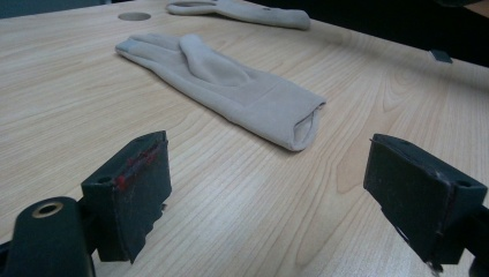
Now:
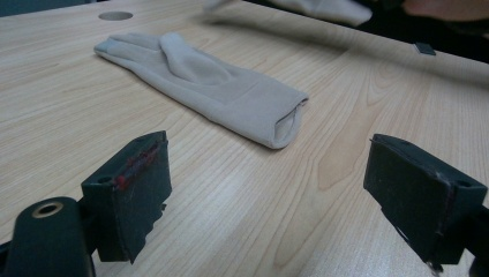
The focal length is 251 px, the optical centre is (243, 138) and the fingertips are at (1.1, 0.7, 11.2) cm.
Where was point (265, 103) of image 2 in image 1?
[283, 105]
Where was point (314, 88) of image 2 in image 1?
[330, 92]
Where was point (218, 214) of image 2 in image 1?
[239, 212]
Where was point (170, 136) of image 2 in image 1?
[190, 135]
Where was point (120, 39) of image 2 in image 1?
[140, 39]
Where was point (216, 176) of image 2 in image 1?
[236, 175]
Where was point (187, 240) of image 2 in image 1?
[209, 238]
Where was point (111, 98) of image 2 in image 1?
[132, 96]
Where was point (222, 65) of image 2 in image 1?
[240, 67]
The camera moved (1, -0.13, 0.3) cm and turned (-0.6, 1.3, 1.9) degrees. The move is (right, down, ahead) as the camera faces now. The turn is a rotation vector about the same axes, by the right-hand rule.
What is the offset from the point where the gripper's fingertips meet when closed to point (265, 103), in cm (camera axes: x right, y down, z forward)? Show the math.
Match in image 1: (283, 105)
Lens distortion: small
With the camera's turn undone = (283, 105) rotated by (0.6, -1.3, -1.9) degrees = (276, 101)
Shift in x = 276 - 265 = 11 px
Pixels from centre = 276 - 243 = 33 px
Depth = (focal length * move right - pixels from centre * move ahead) / shift = (251 * 1 - 33 * 0.3) / 11 = (251 - 9.9) / 11 = 241.1 / 11 = 21.9 cm
Right of the camera = (x - centre x) * depth / focal length = (265 - 243) * 21.9 / 251 = 1.9 cm
Down from the camera = (y - centre y) * depth / focal length = (103 - 138) * 21.9 / 251 = -3.1 cm
Offset = (right, down, depth) - fingertips = (1.9, -3.1, 21.9) - (1.1, 0.7, 11.2) = (0.8, -3.8, 10.7) cm
Would closing now pinch that exact spot? no
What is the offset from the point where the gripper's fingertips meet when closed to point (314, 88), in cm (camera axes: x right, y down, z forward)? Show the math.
Match in image 1: (330, 92)
Lens distortion: small
With the camera's turn undone = (330, 92) rotated by (0.6, -1.3, -1.9) degrees = (322, 87)
Shift in x = 322 - 314 = 8 px, too small to triangulate
Depth ~ 26.0 cm
Right of the camera = (x - centre x) * depth / focal length = (314 - 243) * 26.0 / 251 = 7.4 cm
Down from the camera = (y - centre y) * depth / focal length = (88 - 138) * 26.0 / 251 = -5.2 cm
Offset = (right, down, depth) - fingertips = (7.4, -5.2, 26.0) - (1.1, 0.7, 11.2) = (6.3, -5.9, 14.8) cm
Would closing now pinch that exact spot? no
